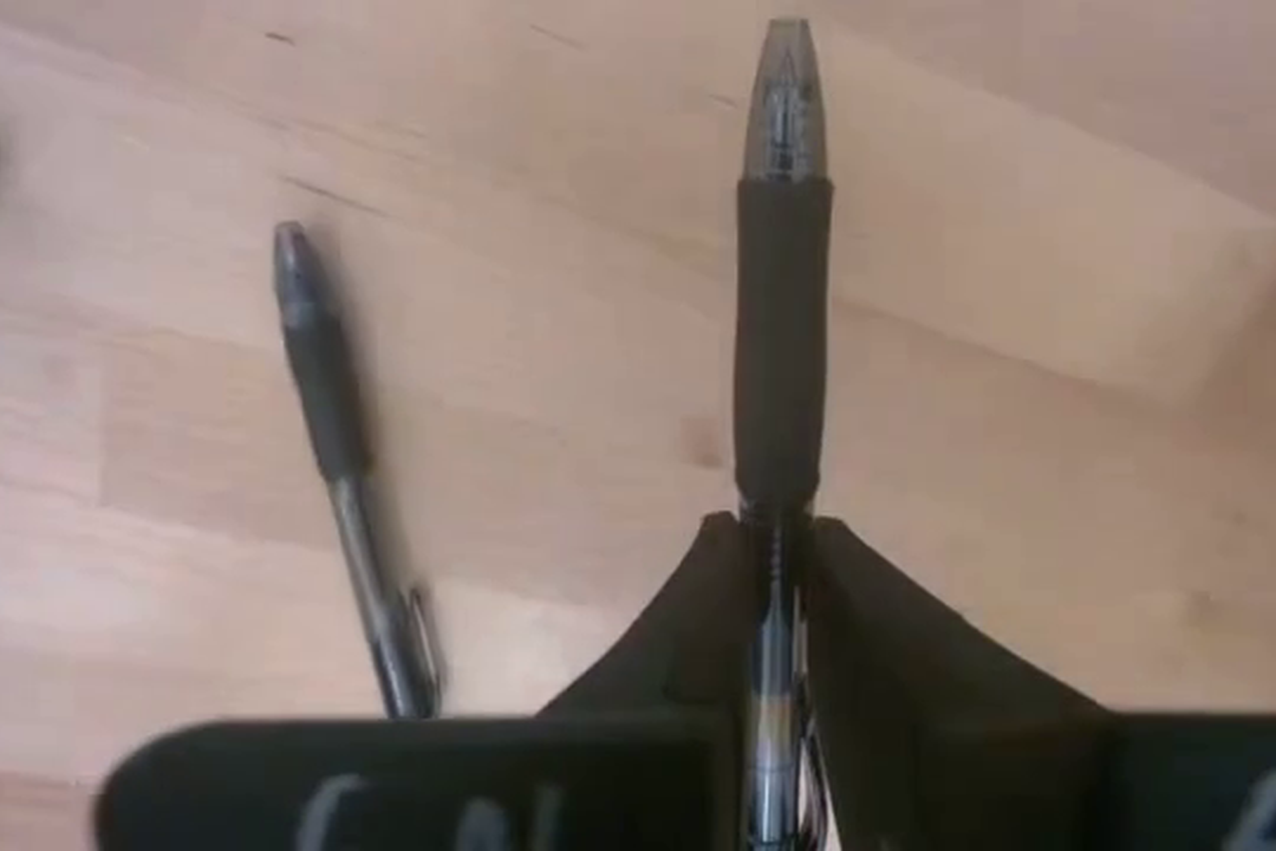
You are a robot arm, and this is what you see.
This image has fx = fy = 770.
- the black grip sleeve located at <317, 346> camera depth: 15.0cm
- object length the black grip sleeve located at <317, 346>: 3.6cm
